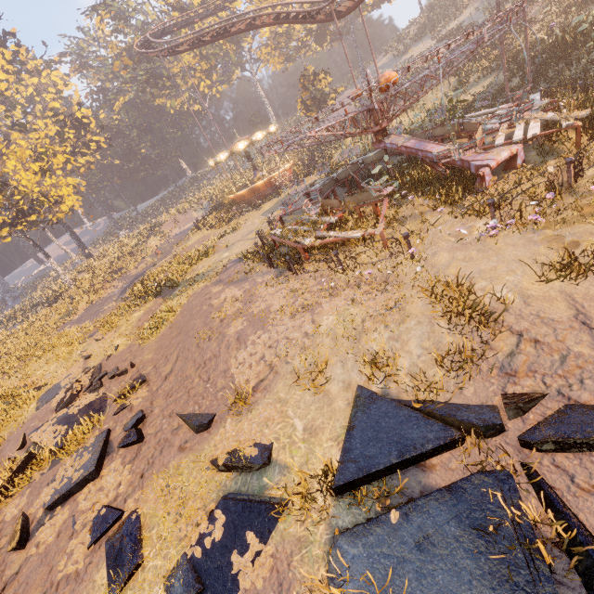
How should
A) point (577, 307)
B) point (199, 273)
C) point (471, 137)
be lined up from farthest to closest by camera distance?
point (199, 273), point (471, 137), point (577, 307)

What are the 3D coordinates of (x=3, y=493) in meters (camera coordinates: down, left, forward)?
(5.26, 7.87, 7.95)

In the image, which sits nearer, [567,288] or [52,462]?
[567,288]

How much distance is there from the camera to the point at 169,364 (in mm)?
9891

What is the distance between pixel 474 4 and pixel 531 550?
59.9m

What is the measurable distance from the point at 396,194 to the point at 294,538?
10.5m

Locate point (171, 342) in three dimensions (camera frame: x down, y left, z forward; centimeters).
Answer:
(174, 485, 1145)

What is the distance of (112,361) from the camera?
1253cm

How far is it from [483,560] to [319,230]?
9526 millimetres

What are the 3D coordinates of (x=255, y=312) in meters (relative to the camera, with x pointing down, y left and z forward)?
(0.47, 1.27, 9.12)

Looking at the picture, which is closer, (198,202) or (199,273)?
(199,273)

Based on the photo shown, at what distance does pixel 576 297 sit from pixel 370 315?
350 cm

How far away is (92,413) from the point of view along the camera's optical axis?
9.21m

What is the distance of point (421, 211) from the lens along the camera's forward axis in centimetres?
1001

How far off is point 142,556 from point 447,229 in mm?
9685

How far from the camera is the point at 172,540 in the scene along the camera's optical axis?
4.89 meters

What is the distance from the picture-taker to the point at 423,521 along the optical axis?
11.2 feet

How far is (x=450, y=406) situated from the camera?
15.0 feet

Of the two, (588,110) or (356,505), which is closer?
(356,505)

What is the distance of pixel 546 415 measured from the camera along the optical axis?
396 centimetres

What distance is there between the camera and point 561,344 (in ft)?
14.5

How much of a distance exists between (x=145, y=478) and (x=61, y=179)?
32.1m

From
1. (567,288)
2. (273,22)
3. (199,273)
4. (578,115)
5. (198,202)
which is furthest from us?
(198,202)
